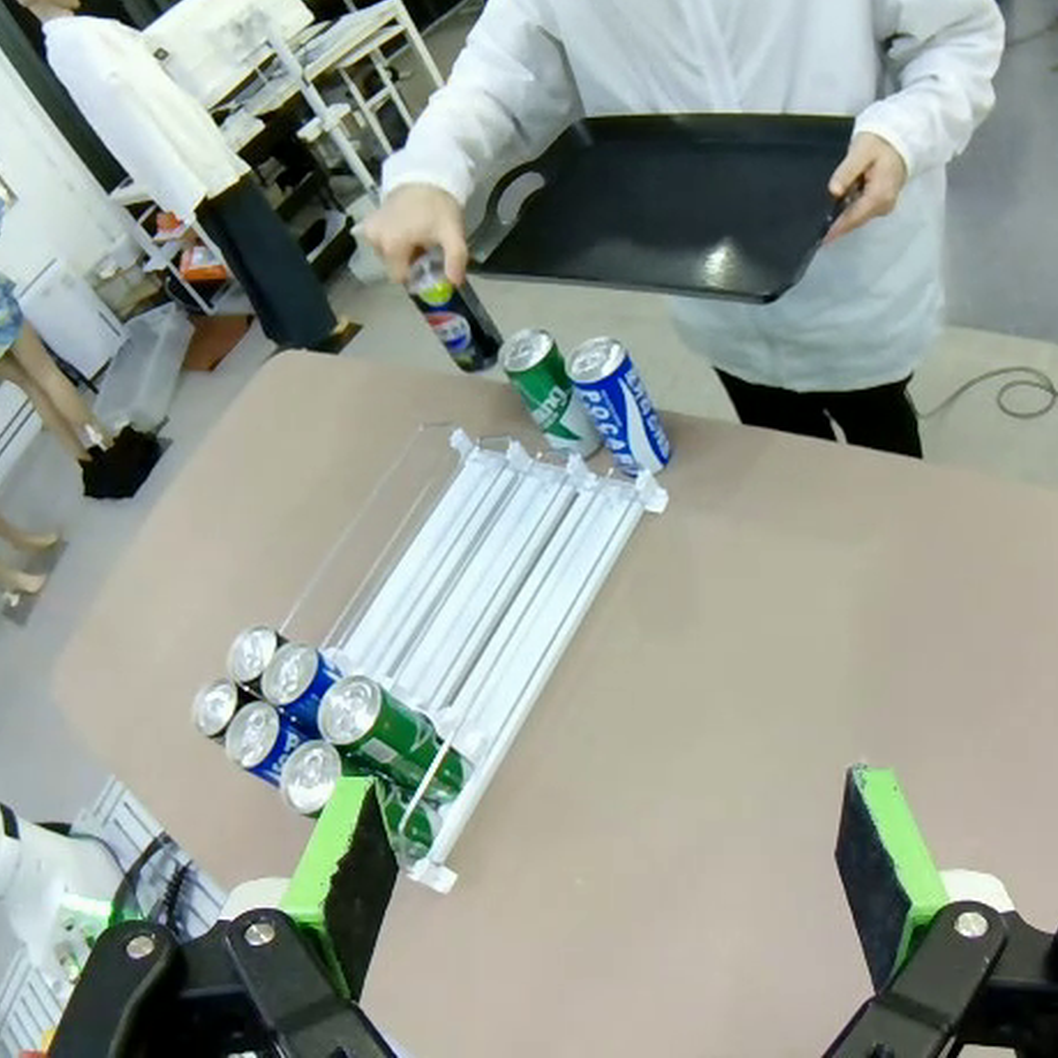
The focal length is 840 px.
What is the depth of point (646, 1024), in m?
0.51
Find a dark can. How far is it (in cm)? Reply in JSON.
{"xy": [259, 736], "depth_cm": 54.6}
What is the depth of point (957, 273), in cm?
195.0
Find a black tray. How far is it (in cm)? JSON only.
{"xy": [706, 206], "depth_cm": 61.6}
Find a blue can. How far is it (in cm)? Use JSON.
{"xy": [609, 383], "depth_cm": 67.4}
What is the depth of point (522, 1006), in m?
0.56
